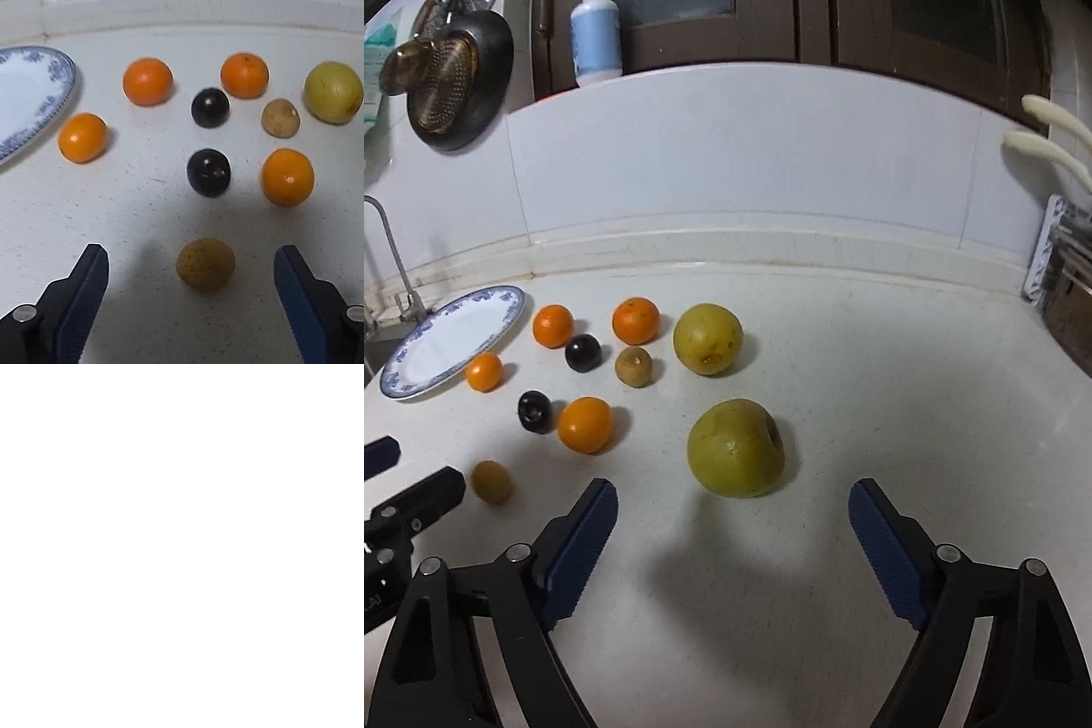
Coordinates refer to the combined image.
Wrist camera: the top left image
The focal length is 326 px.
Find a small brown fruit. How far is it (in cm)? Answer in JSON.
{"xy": [205, 271], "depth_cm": 14.4}
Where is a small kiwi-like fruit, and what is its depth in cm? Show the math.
Pixel: (281, 119)
Opposite edges: (262, 127), (297, 111)
Size in pixels = √((297 − 262)² + (127 − 111)²) = 38 px
Physical size ≈ 2.8 cm
Distance from the camera = focal length × physical size / size in pixels = 326 × 2.8 / 38 = 24.0 cm
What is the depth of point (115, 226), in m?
0.183
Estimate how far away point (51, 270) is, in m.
0.161
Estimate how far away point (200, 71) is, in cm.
30.3
